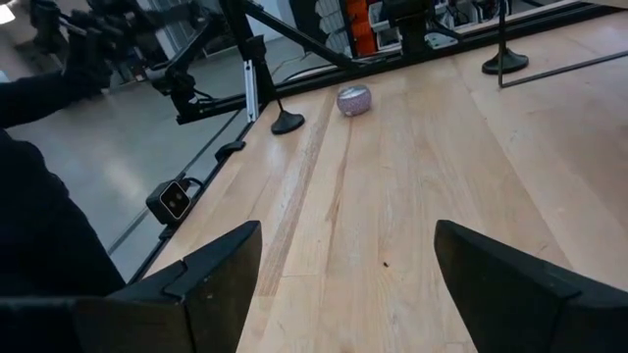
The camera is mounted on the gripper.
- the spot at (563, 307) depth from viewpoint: 57 mm
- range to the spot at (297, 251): 328 mm
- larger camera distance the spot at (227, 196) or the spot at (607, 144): the spot at (227, 196)
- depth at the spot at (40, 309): 35 mm
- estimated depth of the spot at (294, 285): 292 mm
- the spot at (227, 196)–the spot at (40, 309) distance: 445 mm
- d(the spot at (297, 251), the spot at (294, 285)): 43 mm
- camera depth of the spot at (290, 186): 435 mm
